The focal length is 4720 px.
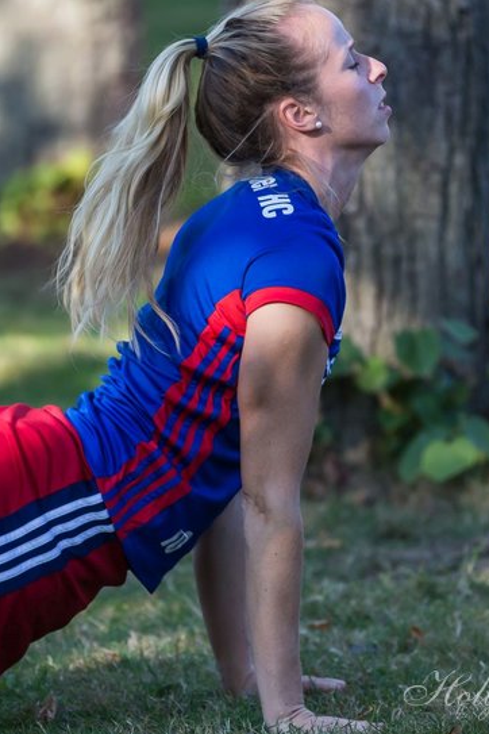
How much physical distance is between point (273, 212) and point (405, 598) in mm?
2007

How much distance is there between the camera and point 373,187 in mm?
10307

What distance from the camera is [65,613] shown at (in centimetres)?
749

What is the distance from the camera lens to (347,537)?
33.5ft

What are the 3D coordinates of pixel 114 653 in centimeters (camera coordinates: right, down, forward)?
(-24, 53, 875)

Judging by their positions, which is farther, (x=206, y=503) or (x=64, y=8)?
(x=64, y=8)

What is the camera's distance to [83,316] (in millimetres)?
7632

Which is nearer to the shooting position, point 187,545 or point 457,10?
point 187,545

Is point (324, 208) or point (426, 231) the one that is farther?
point (426, 231)

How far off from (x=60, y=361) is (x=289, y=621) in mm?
6168

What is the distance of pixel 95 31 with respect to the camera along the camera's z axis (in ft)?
50.7

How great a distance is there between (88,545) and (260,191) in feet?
2.05

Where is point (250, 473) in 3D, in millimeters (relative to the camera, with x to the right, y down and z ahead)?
(9, 163, 7213)

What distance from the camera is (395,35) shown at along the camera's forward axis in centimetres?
1016

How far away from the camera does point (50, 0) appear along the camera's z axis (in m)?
15.4

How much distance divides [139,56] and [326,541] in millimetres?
5759

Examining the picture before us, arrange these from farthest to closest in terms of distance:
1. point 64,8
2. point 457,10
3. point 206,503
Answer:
point 64,8
point 457,10
point 206,503

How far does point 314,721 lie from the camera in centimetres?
730

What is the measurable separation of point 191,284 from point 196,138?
2.52 feet

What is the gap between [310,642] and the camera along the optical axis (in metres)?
8.70

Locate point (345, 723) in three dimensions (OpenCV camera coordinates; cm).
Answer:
(15, 55, 728)

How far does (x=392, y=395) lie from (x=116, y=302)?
292 centimetres

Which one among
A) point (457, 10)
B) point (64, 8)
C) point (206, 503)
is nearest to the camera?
point (206, 503)
